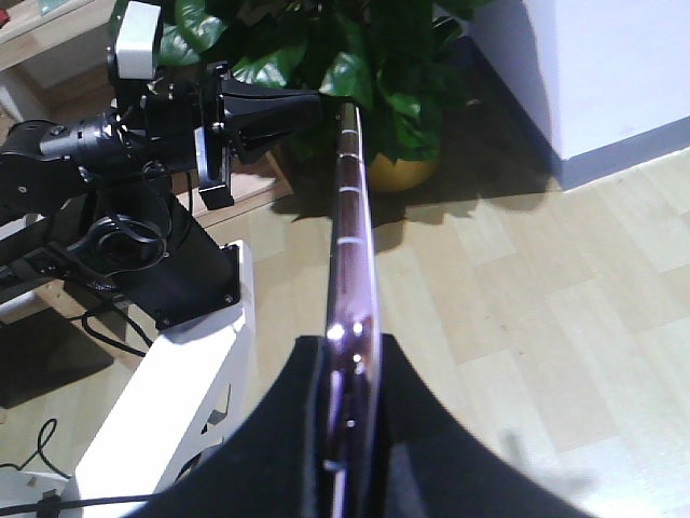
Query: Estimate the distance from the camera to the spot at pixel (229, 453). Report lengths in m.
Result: That's 0.069 m.
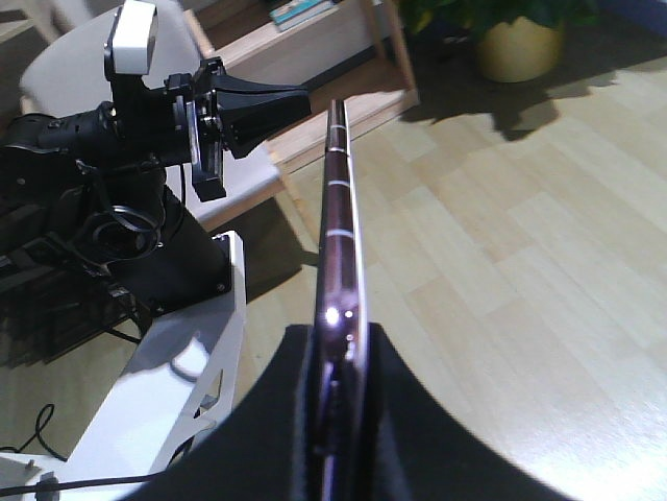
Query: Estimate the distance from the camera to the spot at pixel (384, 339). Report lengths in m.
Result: That's 0.109 m.
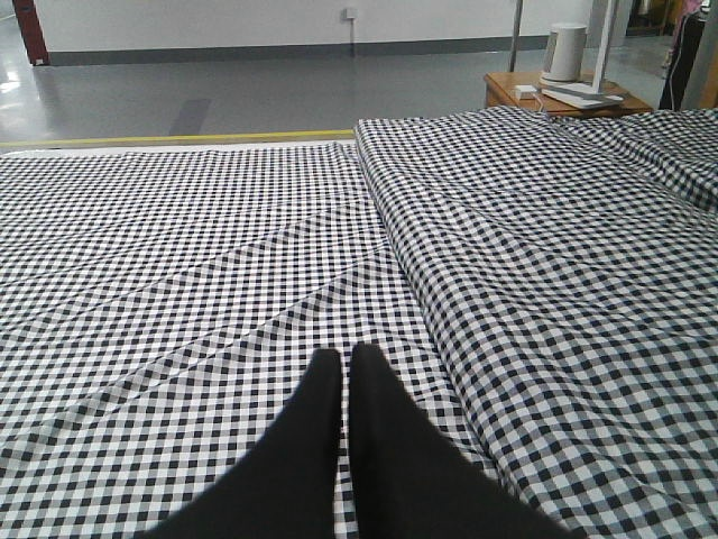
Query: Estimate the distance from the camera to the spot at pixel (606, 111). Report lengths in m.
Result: That's 1.691 m.
